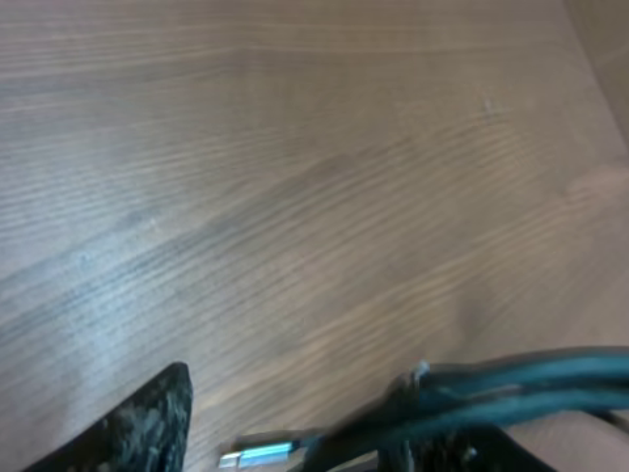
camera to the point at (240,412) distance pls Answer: The depth is 26.5 cm.
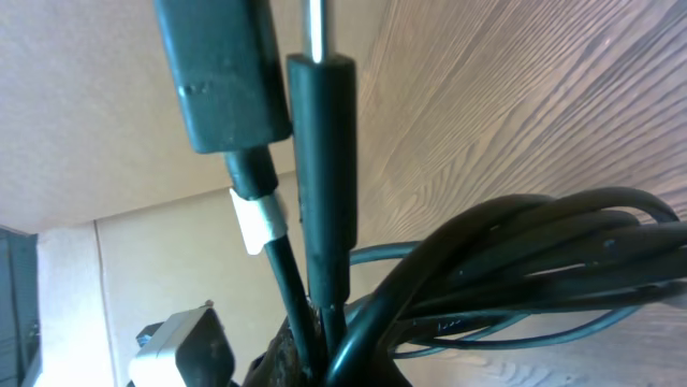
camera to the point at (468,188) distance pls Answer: The depth is 46.9 cm.
